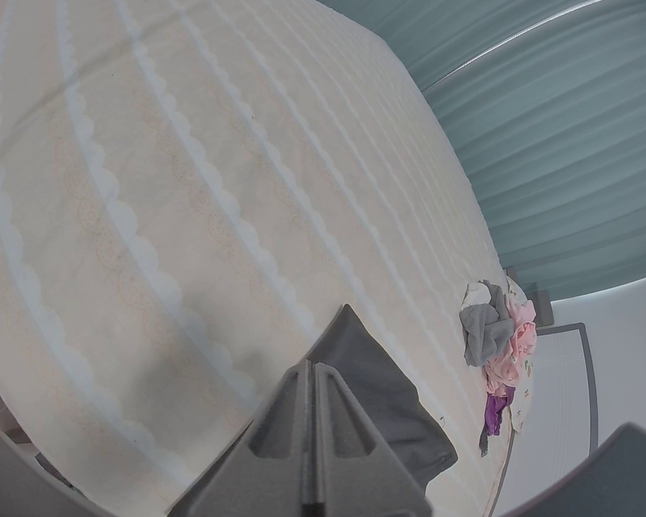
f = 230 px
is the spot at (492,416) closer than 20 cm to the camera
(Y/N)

N

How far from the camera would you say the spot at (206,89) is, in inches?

7.1 in.

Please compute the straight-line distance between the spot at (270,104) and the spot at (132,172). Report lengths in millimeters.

Somewhere around 178 mm.

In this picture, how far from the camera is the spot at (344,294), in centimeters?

24.0 cm from the camera.

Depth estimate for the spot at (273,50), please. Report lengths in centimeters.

Depth: 26.5 cm.

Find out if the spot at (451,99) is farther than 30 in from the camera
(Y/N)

Y

